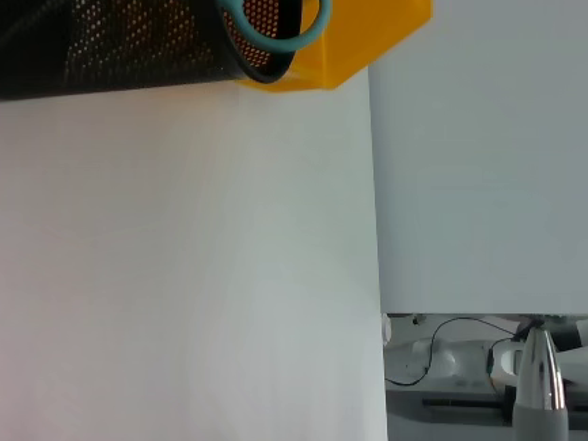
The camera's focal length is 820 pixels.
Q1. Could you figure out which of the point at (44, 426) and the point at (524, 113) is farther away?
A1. The point at (524, 113).

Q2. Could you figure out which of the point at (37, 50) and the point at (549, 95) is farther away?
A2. The point at (549, 95).

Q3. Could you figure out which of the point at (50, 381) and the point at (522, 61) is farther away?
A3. The point at (522, 61).

